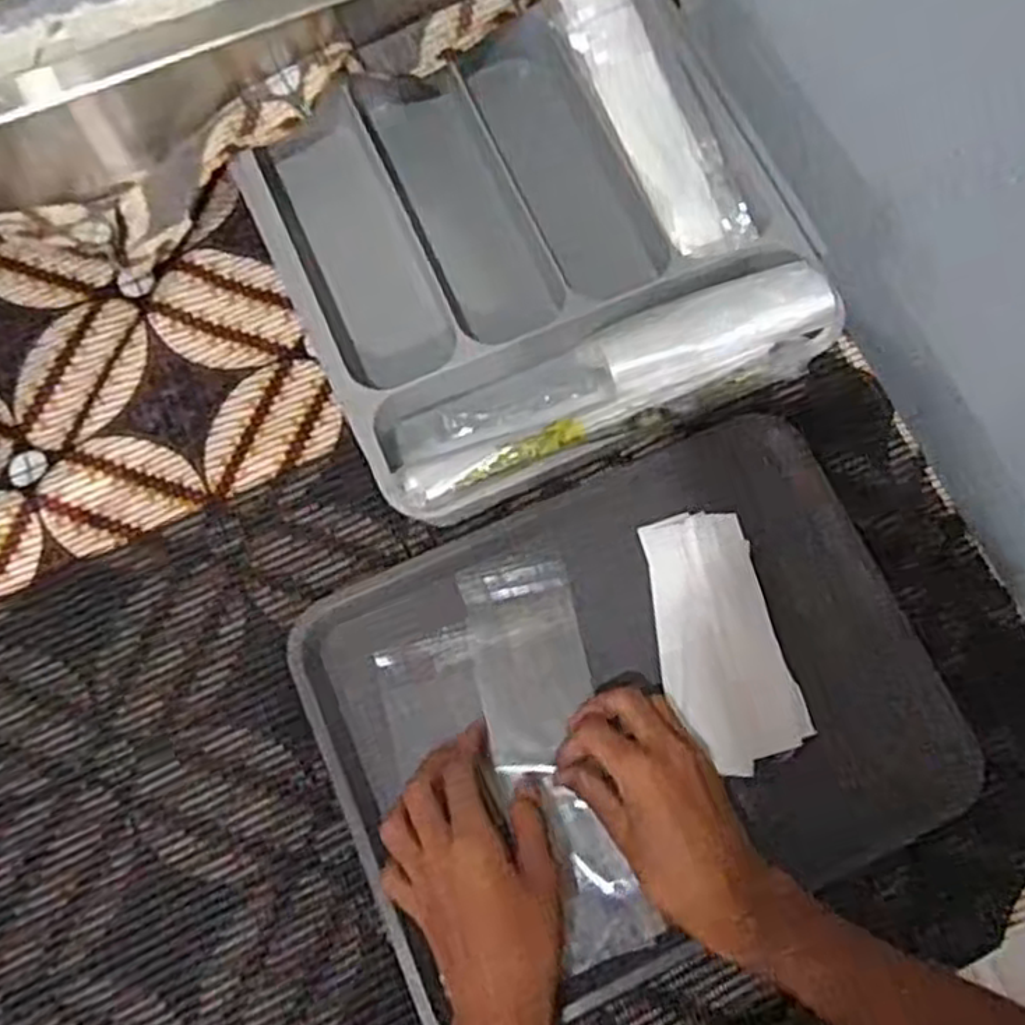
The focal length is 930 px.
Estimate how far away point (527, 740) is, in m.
0.558
